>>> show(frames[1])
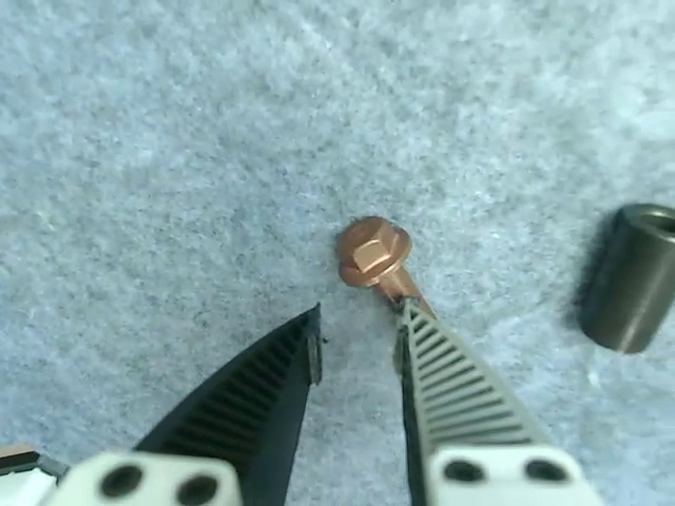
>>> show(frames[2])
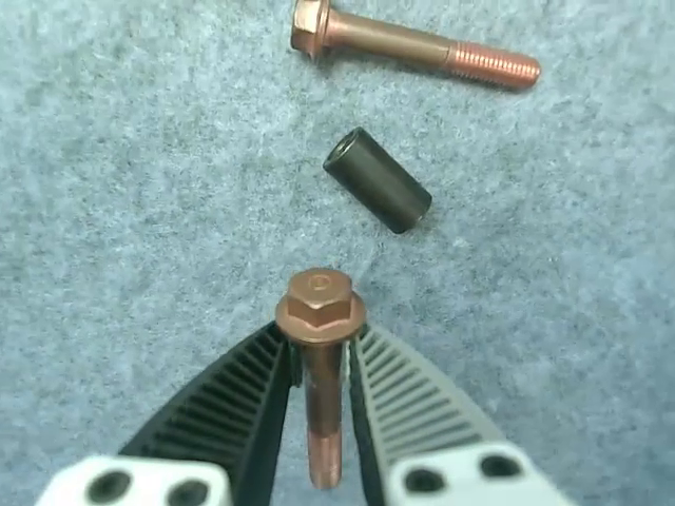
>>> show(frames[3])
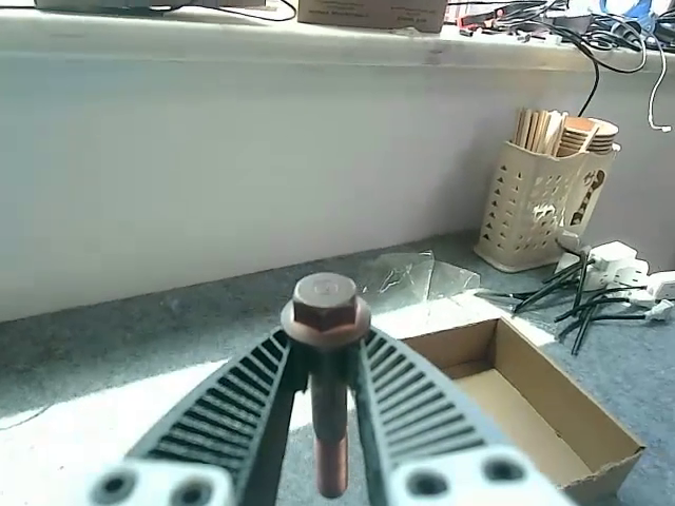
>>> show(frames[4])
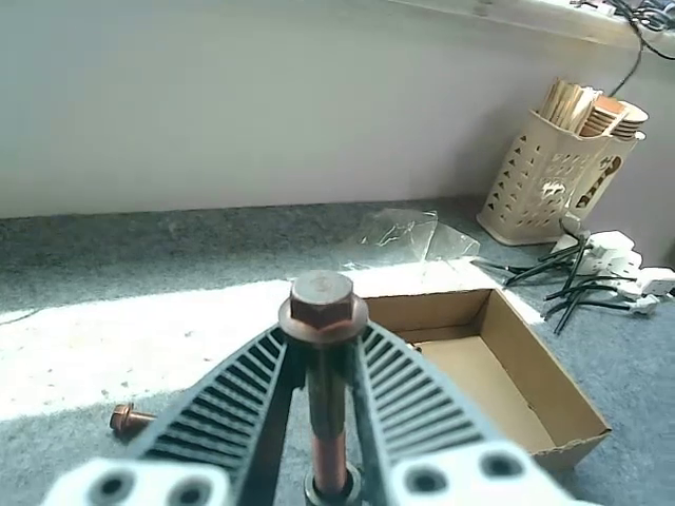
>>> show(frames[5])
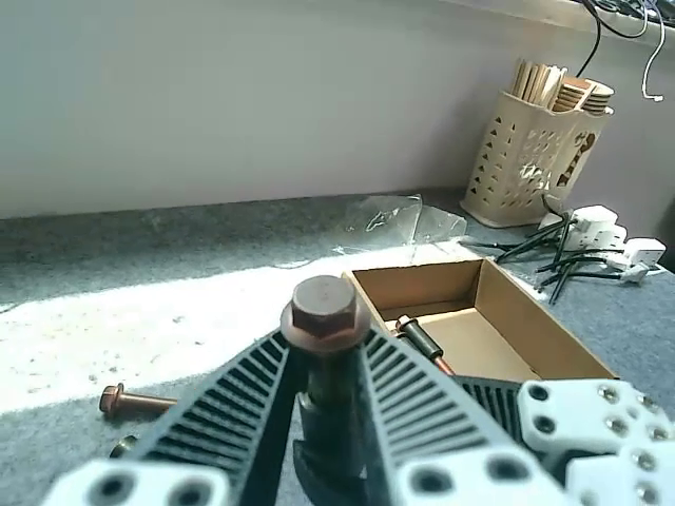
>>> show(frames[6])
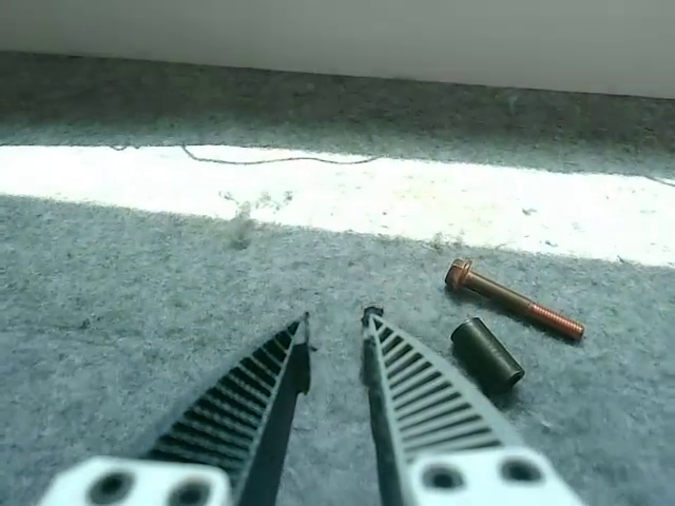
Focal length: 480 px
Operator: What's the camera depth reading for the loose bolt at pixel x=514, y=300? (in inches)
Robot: 10.2
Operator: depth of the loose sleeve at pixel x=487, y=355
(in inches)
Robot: 9.0
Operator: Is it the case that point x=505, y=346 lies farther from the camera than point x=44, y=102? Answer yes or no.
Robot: no
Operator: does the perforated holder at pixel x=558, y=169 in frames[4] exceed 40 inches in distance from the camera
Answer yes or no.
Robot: no
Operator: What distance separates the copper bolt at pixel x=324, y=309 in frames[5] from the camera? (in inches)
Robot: 4.4
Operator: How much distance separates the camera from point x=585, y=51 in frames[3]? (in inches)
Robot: 23.2
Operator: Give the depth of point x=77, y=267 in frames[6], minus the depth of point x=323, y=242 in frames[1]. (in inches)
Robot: 5.4
